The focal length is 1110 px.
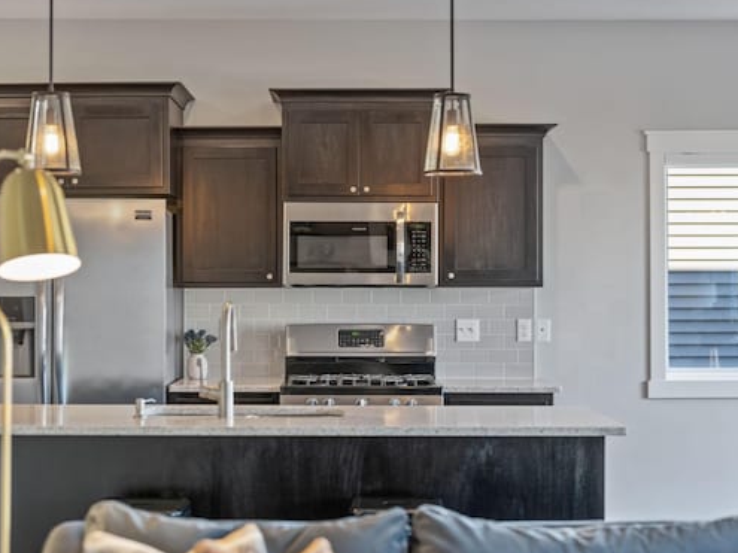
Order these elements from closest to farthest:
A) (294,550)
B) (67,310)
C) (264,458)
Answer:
1. (294,550)
2. (264,458)
3. (67,310)

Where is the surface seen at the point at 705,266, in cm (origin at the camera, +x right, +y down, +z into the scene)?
(182, -6, 600)

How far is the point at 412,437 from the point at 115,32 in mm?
3255

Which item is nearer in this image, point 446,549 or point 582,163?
point 446,549

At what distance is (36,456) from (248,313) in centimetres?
235

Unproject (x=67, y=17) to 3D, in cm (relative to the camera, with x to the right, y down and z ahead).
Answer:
(-158, -136, 579)

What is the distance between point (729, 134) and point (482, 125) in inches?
54.4

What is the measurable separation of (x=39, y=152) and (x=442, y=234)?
2478mm

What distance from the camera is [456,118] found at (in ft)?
12.0

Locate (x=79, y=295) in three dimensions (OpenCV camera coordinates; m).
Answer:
(-1.37, 0.09, 5.26)

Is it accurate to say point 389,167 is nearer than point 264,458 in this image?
No

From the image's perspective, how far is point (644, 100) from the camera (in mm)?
5904

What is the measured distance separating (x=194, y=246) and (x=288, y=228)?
1.65ft

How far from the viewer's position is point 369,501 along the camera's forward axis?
3.54 m

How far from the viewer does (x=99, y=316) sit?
5.27 metres

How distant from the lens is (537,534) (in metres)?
2.53

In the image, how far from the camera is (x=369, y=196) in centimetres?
554

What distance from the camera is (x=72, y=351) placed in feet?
17.2

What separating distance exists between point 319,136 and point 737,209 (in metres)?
2.29

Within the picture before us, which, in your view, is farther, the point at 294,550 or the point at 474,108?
the point at 474,108

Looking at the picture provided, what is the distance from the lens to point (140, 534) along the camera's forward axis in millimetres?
2424

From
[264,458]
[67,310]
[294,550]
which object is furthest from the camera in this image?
[67,310]

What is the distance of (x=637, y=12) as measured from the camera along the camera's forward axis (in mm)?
5704
